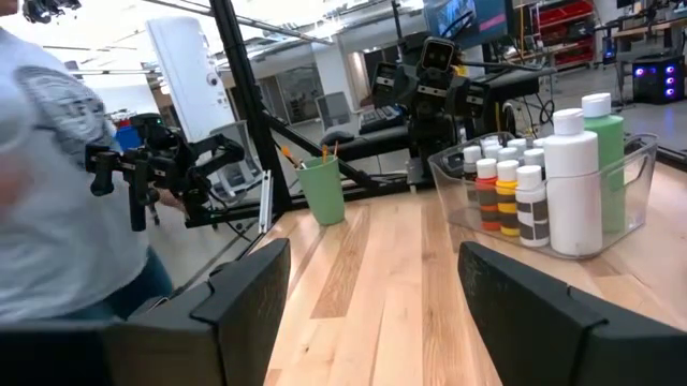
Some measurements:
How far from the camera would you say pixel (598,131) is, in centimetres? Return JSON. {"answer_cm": 38.9}
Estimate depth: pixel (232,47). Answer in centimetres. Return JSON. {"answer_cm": 71.4}
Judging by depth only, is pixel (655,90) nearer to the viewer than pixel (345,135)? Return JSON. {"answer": false}
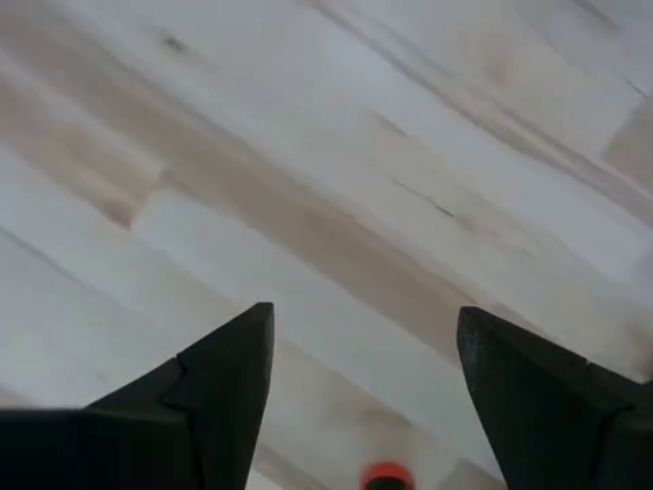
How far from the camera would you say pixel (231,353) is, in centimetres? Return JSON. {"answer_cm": 7.7}
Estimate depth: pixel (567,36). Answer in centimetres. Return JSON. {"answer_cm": 21.2}
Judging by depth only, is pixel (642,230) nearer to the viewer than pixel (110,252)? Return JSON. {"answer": true}
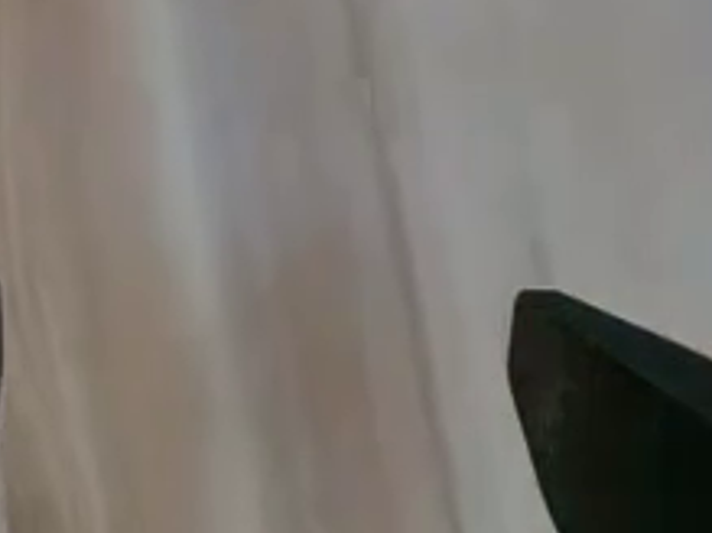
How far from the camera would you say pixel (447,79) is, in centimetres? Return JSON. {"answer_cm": 20.0}
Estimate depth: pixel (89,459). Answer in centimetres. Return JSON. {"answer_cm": 18.3}
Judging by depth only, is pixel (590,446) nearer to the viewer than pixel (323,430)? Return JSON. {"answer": true}
